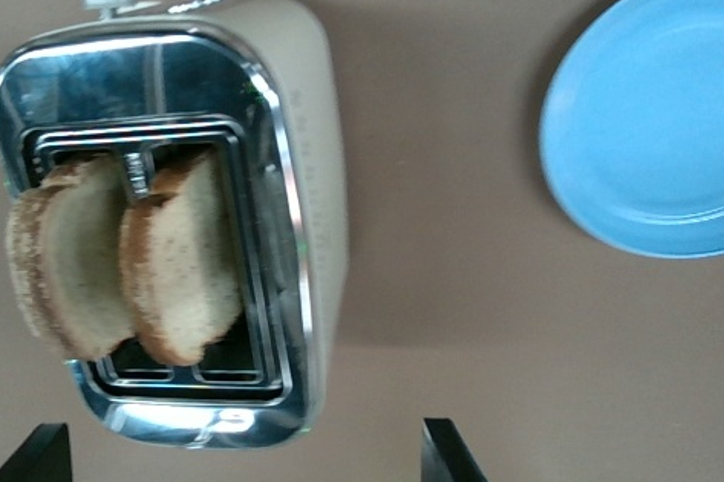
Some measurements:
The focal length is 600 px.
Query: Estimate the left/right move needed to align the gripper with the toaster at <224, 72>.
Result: left 0.017 metres
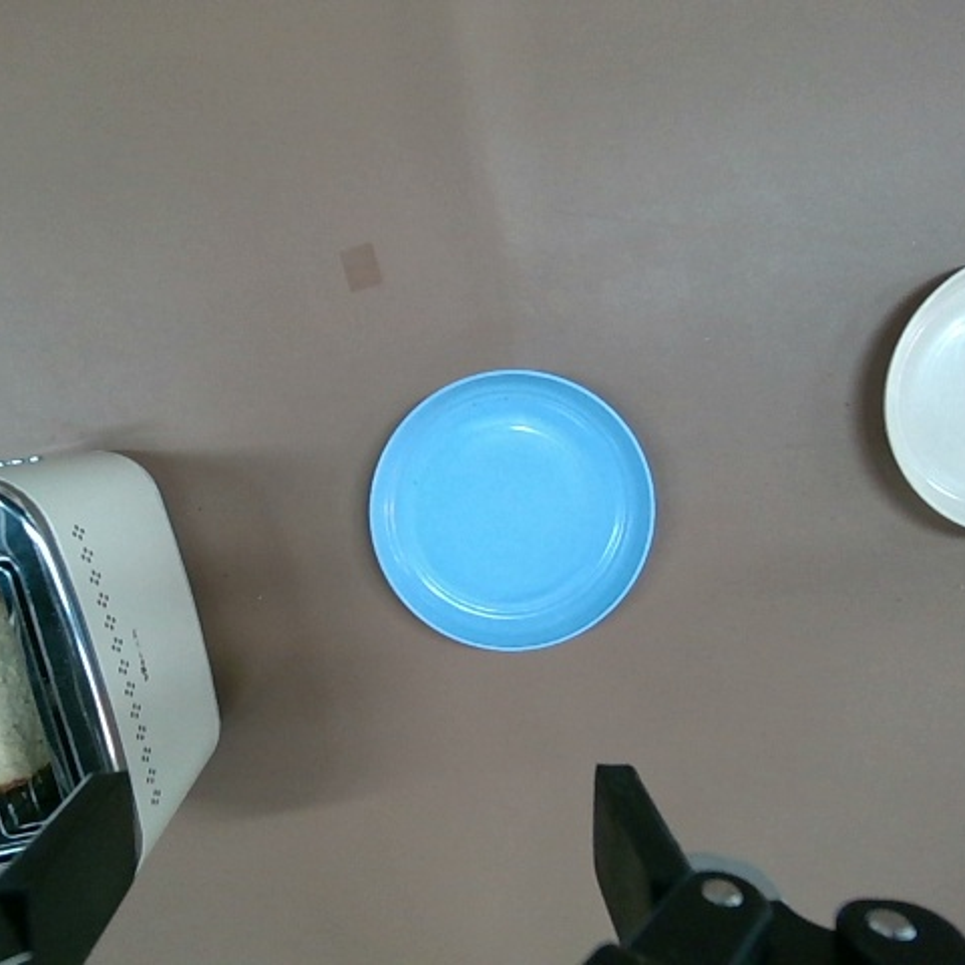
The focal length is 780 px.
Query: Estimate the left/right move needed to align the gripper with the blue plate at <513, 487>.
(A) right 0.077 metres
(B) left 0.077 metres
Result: (A) right 0.077 metres
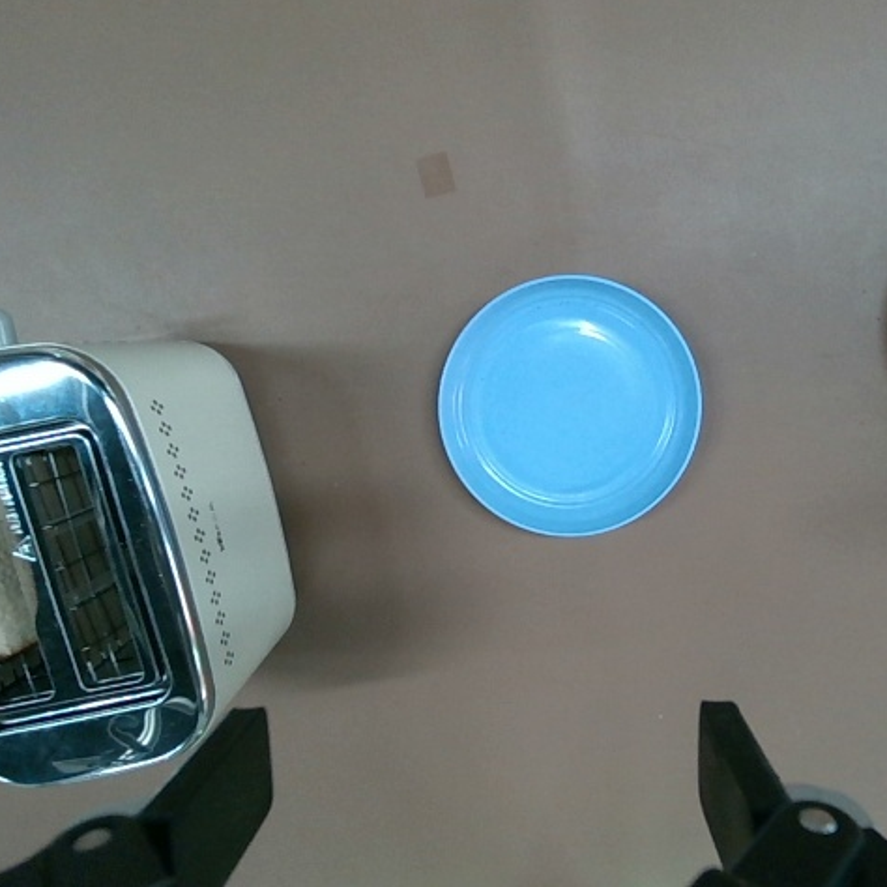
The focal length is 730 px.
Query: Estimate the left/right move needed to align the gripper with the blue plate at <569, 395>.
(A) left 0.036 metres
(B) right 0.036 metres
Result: (B) right 0.036 metres
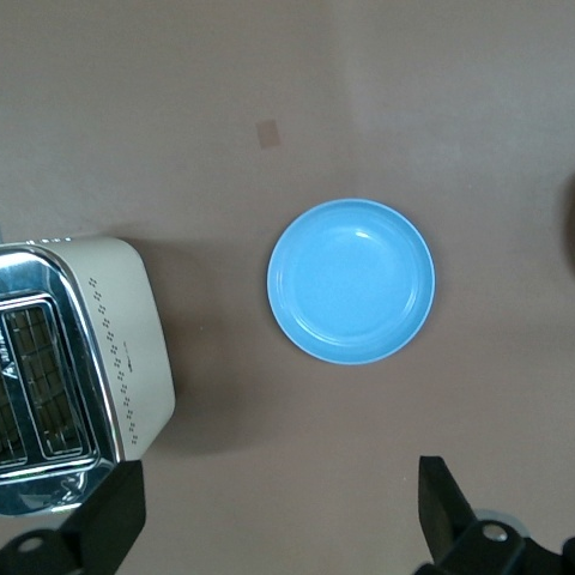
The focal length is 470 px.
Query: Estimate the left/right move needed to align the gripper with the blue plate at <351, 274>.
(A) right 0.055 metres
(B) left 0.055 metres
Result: (A) right 0.055 metres
